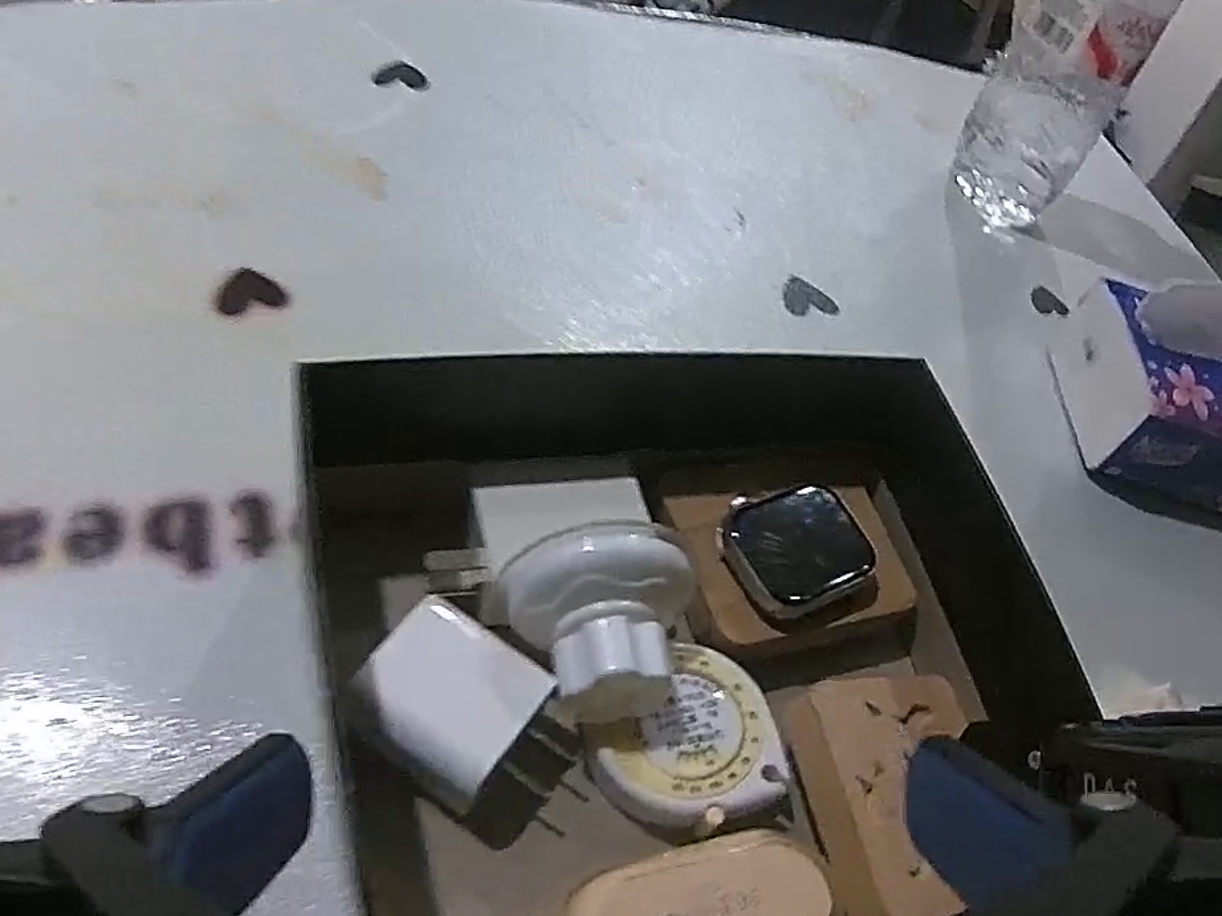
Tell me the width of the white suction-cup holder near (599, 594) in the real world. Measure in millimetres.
43
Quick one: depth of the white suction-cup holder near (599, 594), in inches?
9.9
